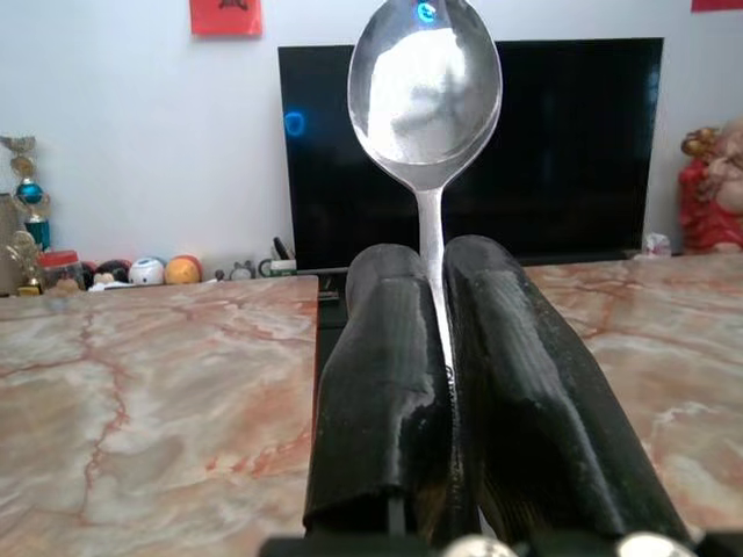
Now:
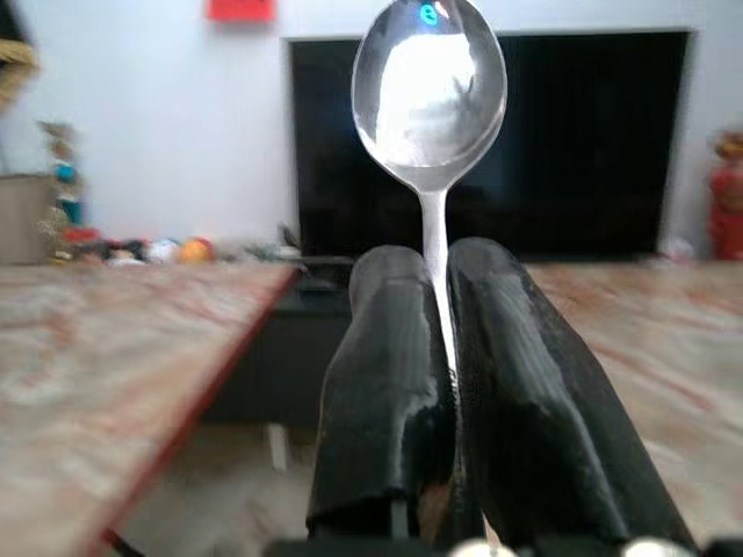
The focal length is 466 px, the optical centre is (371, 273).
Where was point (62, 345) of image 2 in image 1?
[116, 383]
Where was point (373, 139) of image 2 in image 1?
moved
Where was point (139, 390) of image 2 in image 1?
[237, 426]
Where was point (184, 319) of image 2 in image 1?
[235, 345]
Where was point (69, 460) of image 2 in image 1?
[208, 512]
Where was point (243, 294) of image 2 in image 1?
[281, 313]
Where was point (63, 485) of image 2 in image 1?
[220, 541]
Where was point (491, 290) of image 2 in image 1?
on the gripper
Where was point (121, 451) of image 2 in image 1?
[261, 497]
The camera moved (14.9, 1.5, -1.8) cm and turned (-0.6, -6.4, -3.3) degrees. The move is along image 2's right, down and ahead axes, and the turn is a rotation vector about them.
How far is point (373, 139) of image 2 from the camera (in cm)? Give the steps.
Same point in image 1: it moved, so can't triangulate
Depth ≈ 11.8 cm
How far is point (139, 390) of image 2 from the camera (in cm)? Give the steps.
Same point in image 1: (237, 426)
Lens distortion: small
With the camera's turn undone = (237, 426) rotated by (0.6, 6.4, 3.3) degrees = (284, 410)
Disparity in x = 284 − 139 = 145 px
Pixels from centre = 284 − 371 = -87 px
Depth = (focal length × move right − pixels from centre × move ahead) ÷ disparity = (466 × 14.9 − (-87) × (-1.8)) ÷ 145 = (6943.4 − 156.6) ÷ 145 = 6786.8 ÷ 145 = 46.8 cm
